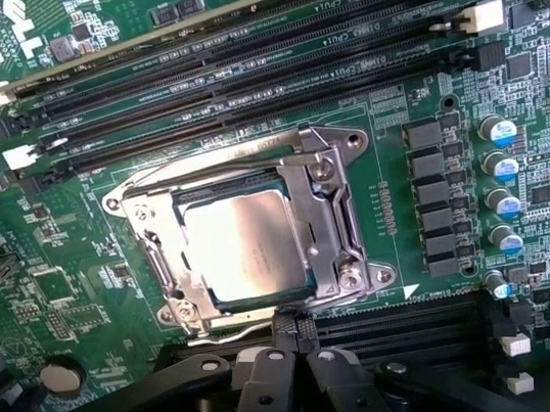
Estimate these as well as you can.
camera range to the spot at (419,136): 13.1 cm
farther from lens, the spot at (66,107) or the spot at (242,348): the spot at (242,348)
more remote of the spot at (465,400) and the spot at (290,141): the spot at (290,141)
the spot at (312,279) z distance from camera: 15.5 cm
the spot at (418,49) range from camera: 12.5 cm
distance from the spot at (465,400) to the spot at (242,348): 10.6 cm
the spot at (66,107) ↔ the spot at (419,136) distance: 11.9 cm
